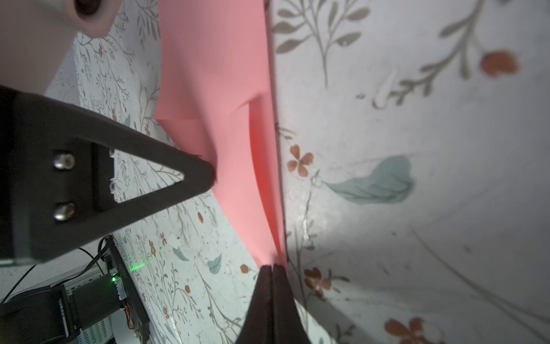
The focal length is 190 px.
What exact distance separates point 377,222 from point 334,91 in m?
0.044

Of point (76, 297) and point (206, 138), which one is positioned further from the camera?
point (76, 297)

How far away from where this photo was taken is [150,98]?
16.5 cm

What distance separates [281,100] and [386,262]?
68 millimetres

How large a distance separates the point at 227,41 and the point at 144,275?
0.314 metres

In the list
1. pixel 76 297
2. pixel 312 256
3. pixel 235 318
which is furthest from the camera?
pixel 76 297

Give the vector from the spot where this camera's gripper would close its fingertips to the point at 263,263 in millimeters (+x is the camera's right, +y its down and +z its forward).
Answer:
(-4, -3, 8)

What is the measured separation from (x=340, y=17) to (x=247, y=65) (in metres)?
0.042

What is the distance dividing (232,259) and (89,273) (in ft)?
1.250

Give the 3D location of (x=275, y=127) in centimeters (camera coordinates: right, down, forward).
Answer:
(0.1, -1.7, 8.5)

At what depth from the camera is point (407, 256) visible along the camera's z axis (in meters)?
0.060

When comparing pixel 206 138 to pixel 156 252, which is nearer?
pixel 206 138

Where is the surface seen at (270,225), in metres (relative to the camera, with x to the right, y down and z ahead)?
(-0.001, 0.026, 0.094)

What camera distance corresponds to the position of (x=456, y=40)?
46 mm

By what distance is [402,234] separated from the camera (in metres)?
0.060

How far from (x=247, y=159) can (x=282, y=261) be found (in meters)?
0.050

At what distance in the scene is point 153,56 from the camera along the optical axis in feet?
0.492

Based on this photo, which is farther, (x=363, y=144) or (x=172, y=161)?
(x=172, y=161)

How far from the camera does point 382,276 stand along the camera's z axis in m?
0.066

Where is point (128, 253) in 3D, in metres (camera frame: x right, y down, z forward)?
(-0.238, 0.132, 0.315)

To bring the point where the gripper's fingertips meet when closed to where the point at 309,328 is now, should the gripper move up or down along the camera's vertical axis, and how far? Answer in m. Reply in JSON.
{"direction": "down", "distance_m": 0.021}

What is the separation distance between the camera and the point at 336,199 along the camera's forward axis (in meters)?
0.072

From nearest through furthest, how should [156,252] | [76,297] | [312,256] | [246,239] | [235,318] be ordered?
[312,256] < [246,239] < [235,318] < [156,252] < [76,297]

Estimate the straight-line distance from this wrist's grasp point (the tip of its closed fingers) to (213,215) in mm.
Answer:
57

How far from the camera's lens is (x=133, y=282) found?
0.324m

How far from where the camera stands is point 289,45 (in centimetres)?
7.5

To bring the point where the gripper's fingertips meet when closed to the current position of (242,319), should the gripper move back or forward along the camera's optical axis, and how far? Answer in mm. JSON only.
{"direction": "forward", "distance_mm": 32}
